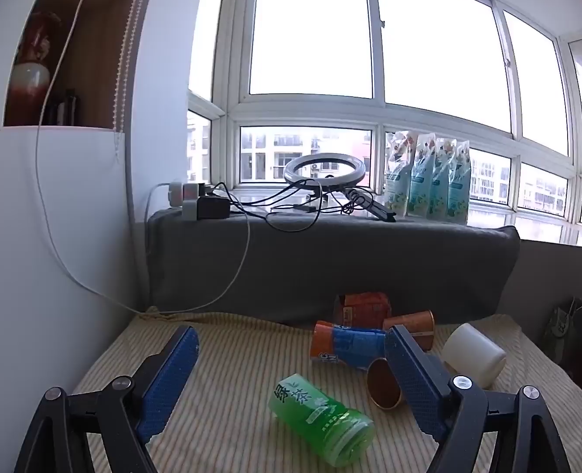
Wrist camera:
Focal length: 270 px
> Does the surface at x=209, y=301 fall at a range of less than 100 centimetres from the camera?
Yes.
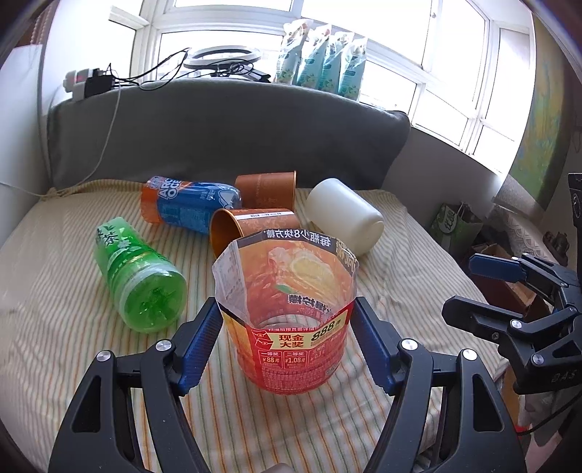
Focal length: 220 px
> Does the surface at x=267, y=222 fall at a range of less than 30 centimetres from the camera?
Yes.
